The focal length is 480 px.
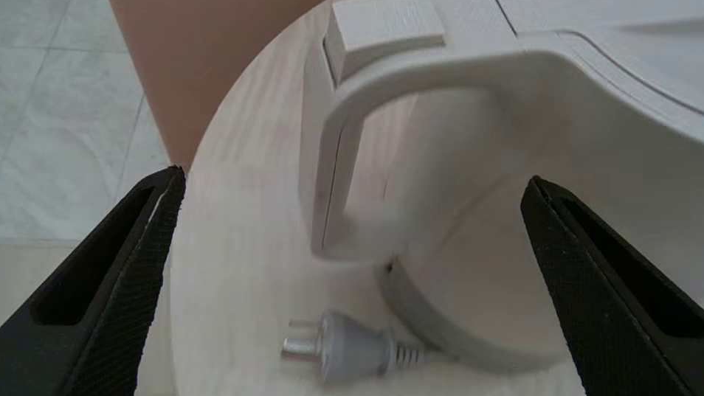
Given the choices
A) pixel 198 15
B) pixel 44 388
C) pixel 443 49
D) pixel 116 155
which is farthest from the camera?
pixel 116 155

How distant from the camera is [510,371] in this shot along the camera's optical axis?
0.277 metres

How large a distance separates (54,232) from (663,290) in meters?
1.225

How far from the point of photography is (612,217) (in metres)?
0.165

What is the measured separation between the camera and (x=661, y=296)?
0.097 metres

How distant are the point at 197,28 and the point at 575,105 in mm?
499

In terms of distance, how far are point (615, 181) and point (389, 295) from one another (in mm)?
152

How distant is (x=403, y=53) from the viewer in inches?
5.65

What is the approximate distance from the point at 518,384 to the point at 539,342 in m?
0.051

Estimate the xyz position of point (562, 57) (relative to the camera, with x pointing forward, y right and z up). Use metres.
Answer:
(0.142, 0.059, 0.040)

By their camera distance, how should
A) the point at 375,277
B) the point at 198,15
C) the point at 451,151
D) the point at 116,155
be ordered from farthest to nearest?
the point at 116,155 > the point at 198,15 > the point at 375,277 > the point at 451,151

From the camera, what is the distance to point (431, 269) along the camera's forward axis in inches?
9.01

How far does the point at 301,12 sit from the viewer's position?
1.742 feet

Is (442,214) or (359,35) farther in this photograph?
(442,214)

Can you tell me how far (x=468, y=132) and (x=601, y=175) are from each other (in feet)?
0.145

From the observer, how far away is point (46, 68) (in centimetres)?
131.2

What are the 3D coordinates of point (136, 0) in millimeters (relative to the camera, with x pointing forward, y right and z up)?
(516, -239, 219)

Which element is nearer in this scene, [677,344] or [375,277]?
[677,344]

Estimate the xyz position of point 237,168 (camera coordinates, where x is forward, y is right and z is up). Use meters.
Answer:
(0.310, -0.075, 0.019)

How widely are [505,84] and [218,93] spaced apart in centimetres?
54.7

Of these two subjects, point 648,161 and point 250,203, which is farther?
point 250,203

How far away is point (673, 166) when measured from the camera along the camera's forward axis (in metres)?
0.142

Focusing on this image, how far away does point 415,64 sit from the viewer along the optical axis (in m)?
0.141
